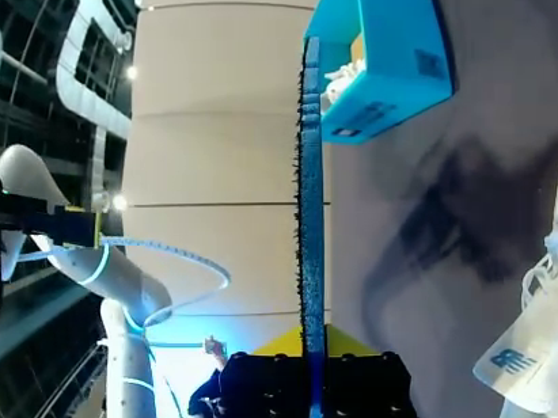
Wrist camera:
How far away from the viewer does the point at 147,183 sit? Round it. Approx. 6 feet
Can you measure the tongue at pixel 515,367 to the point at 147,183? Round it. Approx. 7 feet
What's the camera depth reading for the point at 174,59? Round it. Approx. 6 feet
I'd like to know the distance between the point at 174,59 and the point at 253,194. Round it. Approx. 4 feet
